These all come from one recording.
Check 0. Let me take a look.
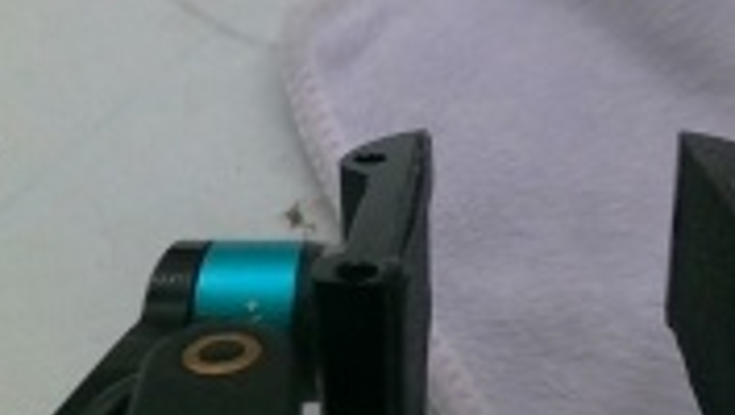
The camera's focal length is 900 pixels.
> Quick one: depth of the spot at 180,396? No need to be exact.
The camera is separated from the spot at 180,396 by 7 cm.
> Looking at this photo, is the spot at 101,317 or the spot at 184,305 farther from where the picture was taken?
For the spot at 101,317 versus the spot at 184,305, the deeper object is the spot at 101,317.
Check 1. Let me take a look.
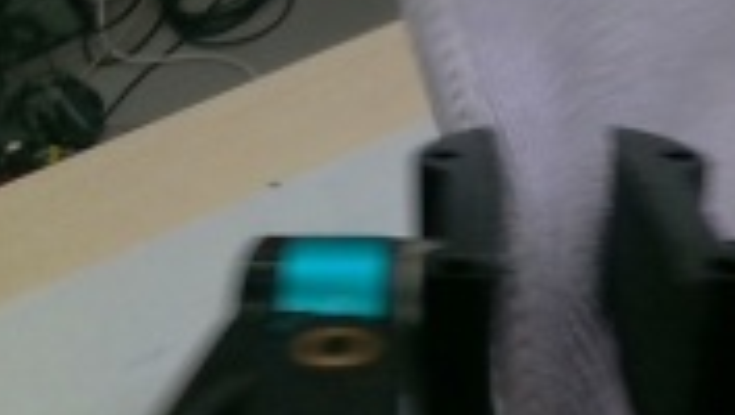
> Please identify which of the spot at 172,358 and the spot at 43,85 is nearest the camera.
Of the spot at 172,358 and the spot at 43,85, the shallower in depth is the spot at 172,358.
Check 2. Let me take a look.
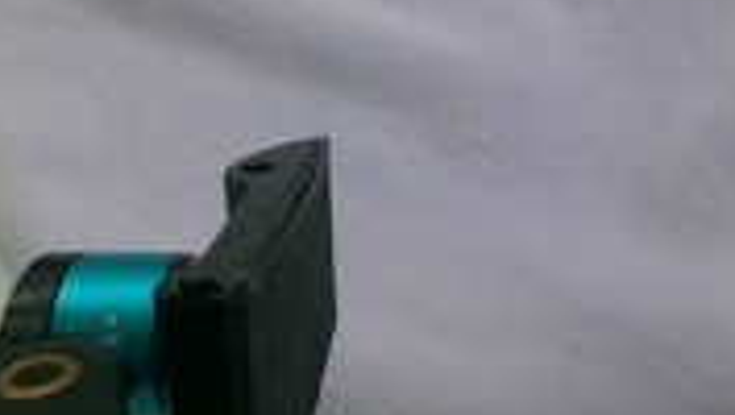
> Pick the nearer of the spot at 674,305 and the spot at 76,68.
The spot at 674,305 and the spot at 76,68 differ in depth, and the closer of them is the spot at 674,305.
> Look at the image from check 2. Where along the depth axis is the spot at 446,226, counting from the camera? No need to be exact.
The depth of the spot at 446,226 is 17 cm.
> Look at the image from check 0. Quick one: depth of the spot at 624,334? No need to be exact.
The camera's distance to the spot at 624,334 comes out to 14 cm.
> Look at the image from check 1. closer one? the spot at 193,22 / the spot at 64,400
Between the spot at 193,22 and the spot at 64,400, the one closer to the camera is the spot at 64,400.
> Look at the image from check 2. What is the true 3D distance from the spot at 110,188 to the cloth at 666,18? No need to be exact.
Going straight from the spot at 110,188 to the cloth at 666,18 covers 12 cm.
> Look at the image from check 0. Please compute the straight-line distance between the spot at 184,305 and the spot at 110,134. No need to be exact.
From the spot at 184,305 to the spot at 110,134 it is 9 cm.
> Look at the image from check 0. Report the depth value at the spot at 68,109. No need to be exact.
The picture puts the spot at 68,109 at a depth of 17 cm.
